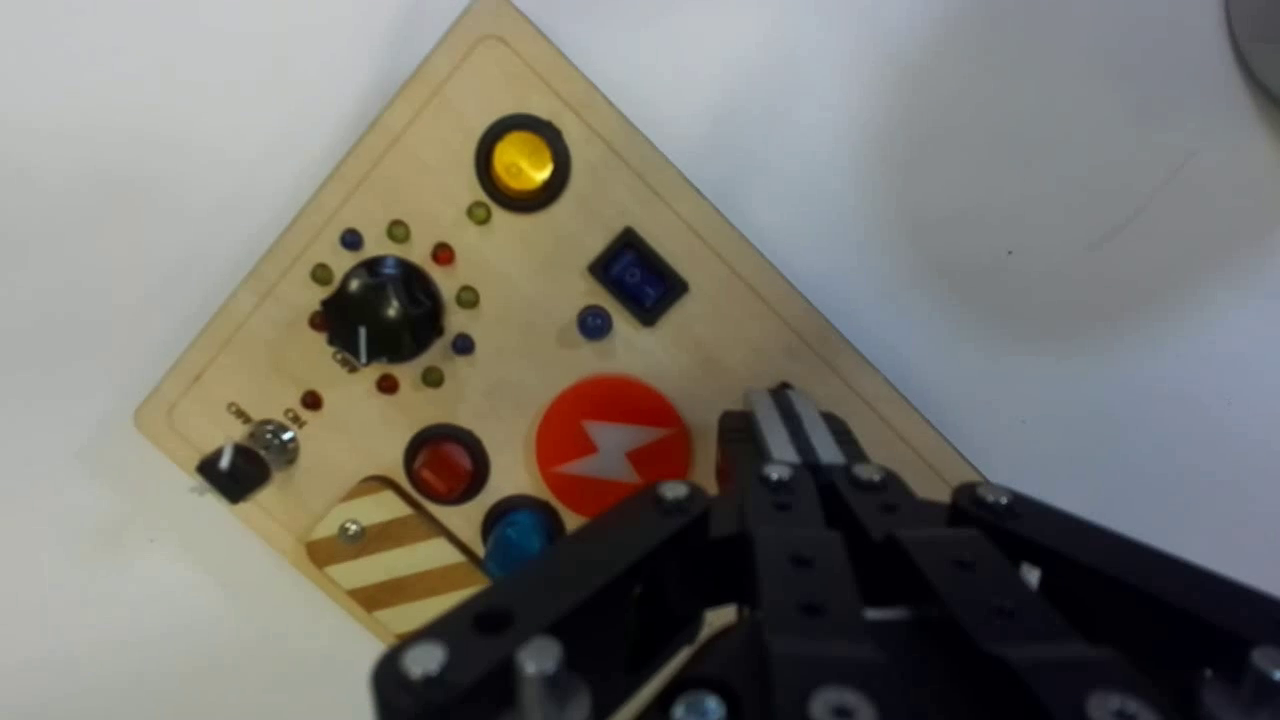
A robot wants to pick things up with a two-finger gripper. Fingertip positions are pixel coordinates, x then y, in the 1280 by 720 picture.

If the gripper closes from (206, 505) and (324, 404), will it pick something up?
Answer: Yes

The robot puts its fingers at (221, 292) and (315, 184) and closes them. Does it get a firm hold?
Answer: No

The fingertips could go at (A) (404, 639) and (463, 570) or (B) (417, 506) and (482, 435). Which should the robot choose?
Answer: B

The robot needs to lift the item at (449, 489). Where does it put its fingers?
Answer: [[407, 514], [483, 413]]

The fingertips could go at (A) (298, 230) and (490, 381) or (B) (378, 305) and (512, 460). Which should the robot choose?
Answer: A

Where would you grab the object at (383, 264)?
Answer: [[336, 361], [435, 254]]

